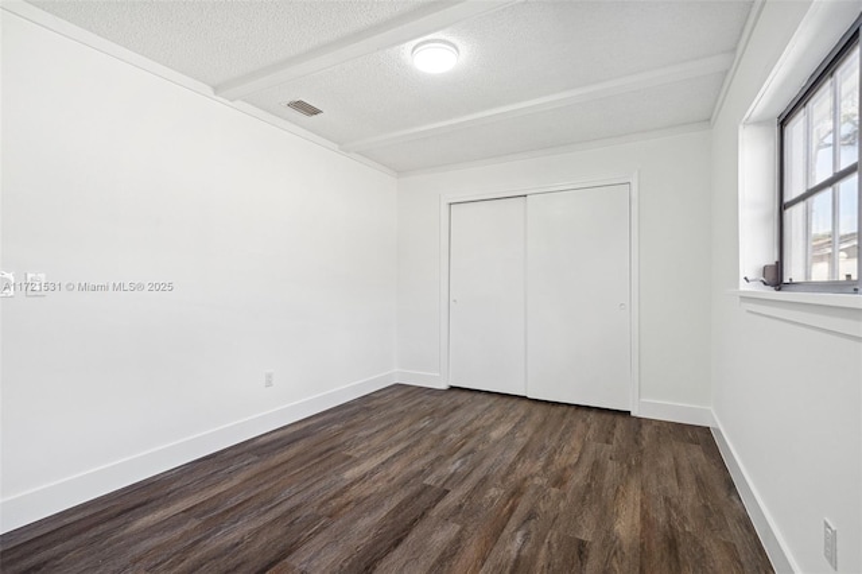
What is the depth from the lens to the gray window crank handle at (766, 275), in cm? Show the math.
Opposite edges: (743, 276), (779, 276)
Actual size parallel to the image plane ≈ 18.9 cm
Apparent size = 779 - 743 = 36 px
Focal length ≈ 390 px
Depth = focal length × actual size / apparent size = 390 × 18.9 / 36 = 204.7 cm
